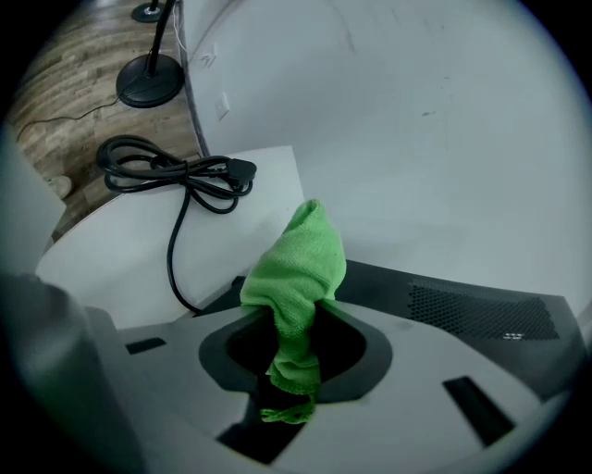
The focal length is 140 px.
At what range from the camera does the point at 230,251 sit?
19.3cm

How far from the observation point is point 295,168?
0.917 feet

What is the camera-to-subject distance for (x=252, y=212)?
21.3 centimetres

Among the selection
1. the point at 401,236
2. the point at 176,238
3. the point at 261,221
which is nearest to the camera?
the point at 176,238

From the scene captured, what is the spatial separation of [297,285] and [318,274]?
17 mm

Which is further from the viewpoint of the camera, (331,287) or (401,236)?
(401,236)

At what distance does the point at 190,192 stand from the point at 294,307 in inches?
6.33

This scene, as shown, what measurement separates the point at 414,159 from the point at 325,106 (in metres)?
0.24

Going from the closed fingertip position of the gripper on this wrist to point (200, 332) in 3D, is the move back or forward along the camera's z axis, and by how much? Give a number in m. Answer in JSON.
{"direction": "back", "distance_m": 0.058}

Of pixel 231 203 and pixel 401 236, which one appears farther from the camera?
pixel 401 236

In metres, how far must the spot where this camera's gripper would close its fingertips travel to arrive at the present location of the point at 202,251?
0.13

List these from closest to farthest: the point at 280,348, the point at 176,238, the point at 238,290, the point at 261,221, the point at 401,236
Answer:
the point at 280,348 → the point at 176,238 → the point at 238,290 → the point at 261,221 → the point at 401,236

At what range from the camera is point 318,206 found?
3.99 inches

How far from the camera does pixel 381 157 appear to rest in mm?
263

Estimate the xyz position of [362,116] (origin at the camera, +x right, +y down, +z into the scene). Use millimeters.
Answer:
(139, -256, 238)

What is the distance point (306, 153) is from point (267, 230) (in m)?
0.26

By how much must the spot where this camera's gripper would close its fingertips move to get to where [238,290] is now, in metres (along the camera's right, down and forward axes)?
(-0.072, 0.021, 0.061)

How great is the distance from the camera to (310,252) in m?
0.10

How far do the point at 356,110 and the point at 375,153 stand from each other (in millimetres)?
105

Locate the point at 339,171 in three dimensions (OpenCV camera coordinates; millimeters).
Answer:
(107, -158, 335)

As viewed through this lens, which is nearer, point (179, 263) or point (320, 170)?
point (179, 263)

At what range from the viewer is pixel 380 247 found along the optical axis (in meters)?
0.37

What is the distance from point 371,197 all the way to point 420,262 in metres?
0.23

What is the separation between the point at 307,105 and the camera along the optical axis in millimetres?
283

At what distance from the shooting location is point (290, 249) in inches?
3.78

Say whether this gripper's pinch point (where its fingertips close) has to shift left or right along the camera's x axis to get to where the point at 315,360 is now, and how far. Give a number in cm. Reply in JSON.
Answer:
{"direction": "right", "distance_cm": 2.2}

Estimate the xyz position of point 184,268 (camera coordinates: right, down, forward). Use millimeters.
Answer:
(-141, 43, 143)
